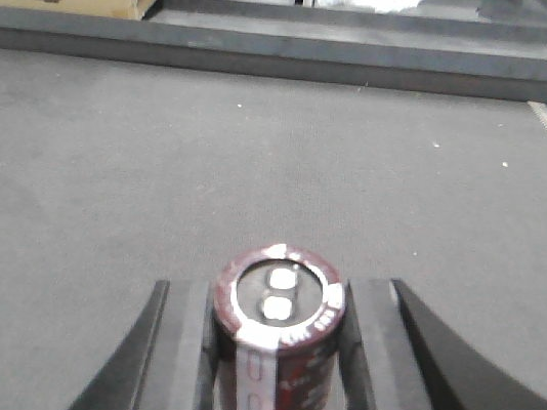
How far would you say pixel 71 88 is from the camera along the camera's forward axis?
2.631 feet

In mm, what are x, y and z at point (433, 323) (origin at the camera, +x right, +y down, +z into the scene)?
(30, 22, 95)

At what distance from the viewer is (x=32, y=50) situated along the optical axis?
2.941 feet

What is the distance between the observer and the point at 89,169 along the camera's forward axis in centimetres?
64.3

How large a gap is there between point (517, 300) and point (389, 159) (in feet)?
0.841

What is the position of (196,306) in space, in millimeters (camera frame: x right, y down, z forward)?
(-15, 20, 102)

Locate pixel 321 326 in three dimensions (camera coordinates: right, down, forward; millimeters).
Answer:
(10, 24, 103)

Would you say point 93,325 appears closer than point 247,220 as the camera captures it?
Yes

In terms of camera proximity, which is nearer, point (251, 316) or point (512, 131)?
point (251, 316)

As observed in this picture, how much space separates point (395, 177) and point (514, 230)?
0.153 metres

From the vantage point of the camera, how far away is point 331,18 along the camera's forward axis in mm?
1058

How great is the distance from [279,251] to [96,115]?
0.692m

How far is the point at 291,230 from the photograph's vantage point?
0.576 meters

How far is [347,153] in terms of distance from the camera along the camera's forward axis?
0.702 metres

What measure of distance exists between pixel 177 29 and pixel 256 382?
0.815 meters

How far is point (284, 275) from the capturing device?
0.114 metres

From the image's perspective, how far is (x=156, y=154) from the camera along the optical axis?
2.219 feet

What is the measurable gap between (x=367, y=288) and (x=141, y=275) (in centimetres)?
43.6

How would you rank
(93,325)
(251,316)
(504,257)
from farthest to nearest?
(504,257)
(93,325)
(251,316)

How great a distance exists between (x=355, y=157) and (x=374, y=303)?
0.607 metres

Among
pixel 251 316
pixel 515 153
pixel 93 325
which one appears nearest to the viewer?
pixel 251 316

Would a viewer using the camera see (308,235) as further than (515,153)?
No

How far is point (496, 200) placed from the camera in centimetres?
63.7
